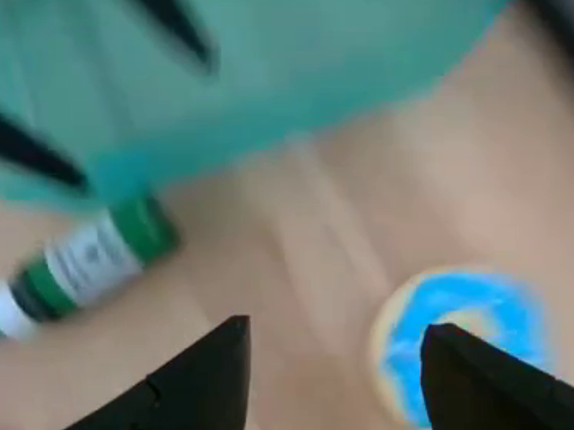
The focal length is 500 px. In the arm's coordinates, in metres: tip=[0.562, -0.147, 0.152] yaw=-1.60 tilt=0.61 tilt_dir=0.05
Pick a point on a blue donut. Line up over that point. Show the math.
Blue donut: pixel (452, 291)
Going straight down, the gripper lands at: (332, 361)
Offset right in the image ≈ 0.057 m
Offset up in the image ≈ 0.032 m
Image right, in the arm's axes = (cos(yaw), sin(yaw)) = (cos(-1.60), sin(-1.60)) = (-0.029, -1.000)
Image up, in the arm's axes = (-sin(yaw), cos(yaw)) = (1.000, -0.029)
Move = offset right · image right + offset up · image up = 0.057 · (-0.029, -1.000) + 0.032 · (1.000, -0.029) = (0.030, -0.058) m
Goal = tip + move = (0.562, -0.147) + (0.030, -0.058) = (0.592, -0.205) m
Distance to move = √(0.030² + (-0.058)²) = 0.065 m
Already lined up (within 0.02 m)? 0.065 ≥ 0.02, so no
